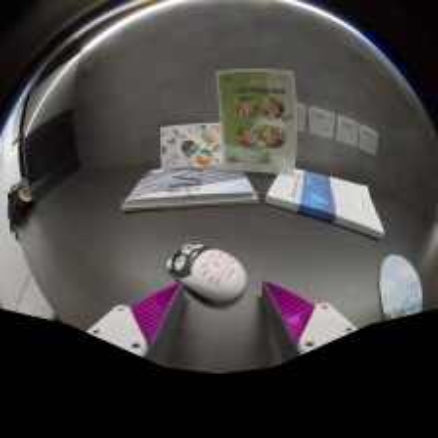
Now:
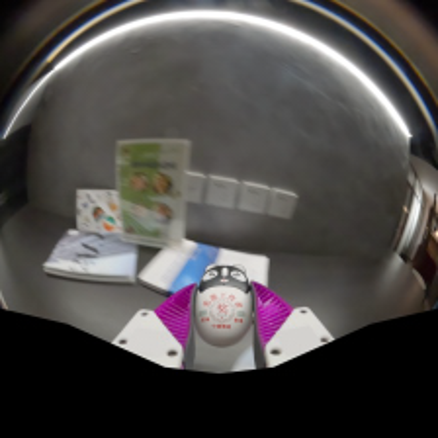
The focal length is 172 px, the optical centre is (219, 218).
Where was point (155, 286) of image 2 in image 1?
[286, 203]
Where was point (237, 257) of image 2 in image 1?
[344, 184]
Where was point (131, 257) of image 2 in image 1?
[245, 180]
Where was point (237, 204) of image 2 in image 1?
[335, 135]
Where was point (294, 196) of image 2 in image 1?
[376, 135]
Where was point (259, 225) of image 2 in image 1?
[353, 159]
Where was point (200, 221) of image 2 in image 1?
[304, 151]
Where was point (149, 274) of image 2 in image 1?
[276, 192]
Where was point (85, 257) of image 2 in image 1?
[183, 185]
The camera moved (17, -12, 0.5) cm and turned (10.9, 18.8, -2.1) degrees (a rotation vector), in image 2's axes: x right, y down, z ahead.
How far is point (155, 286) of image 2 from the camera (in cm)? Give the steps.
In image 1: (286, 203)
Lens distortion: too large to triangulate
Depth ≈ 35.3 cm
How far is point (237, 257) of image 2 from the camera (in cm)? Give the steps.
In image 1: (344, 184)
Lens distortion: too large to triangulate
Depth ≈ 50.5 cm
